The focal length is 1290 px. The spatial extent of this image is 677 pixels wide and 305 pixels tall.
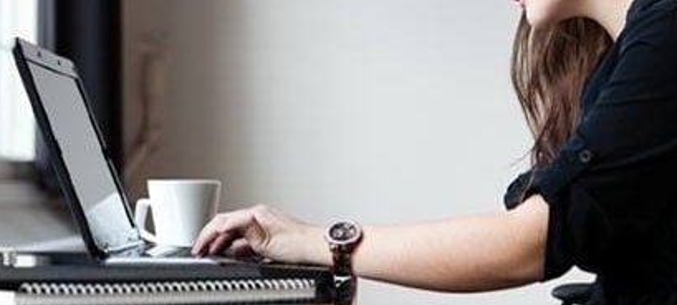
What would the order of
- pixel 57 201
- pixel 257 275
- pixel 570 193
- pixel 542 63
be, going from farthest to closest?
pixel 57 201 → pixel 542 63 → pixel 570 193 → pixel 257 275

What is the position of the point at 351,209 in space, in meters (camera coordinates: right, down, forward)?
(0.04, 0.16, 3.60)

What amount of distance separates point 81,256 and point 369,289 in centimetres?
214

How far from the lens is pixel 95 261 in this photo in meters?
1.29

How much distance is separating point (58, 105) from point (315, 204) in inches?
81.5

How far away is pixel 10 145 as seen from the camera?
126 inches

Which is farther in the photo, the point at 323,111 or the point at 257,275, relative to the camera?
the point at 323,111

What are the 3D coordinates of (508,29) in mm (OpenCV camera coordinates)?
(475, -343, 3573)

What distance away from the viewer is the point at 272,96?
363 cm

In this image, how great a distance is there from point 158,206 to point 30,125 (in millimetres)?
1724

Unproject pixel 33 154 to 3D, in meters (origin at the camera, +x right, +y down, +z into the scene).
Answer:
(-0.78, 0.01, 3.32)

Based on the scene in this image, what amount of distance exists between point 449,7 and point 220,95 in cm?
69

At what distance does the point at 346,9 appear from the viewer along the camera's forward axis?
3609mm

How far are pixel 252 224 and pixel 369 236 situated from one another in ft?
0.43

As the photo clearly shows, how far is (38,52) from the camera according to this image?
1548mm

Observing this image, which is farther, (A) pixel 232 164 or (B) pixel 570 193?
(A) pixel 232 164

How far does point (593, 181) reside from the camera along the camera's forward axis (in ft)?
3.96

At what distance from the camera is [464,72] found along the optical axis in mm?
3577

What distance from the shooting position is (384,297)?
3.58 meters

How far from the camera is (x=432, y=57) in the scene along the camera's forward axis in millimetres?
3585

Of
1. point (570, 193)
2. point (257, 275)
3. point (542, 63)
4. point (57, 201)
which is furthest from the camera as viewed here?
point (57, 201)

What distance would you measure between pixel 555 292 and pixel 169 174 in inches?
83.3

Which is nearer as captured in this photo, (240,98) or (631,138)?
(631,138)
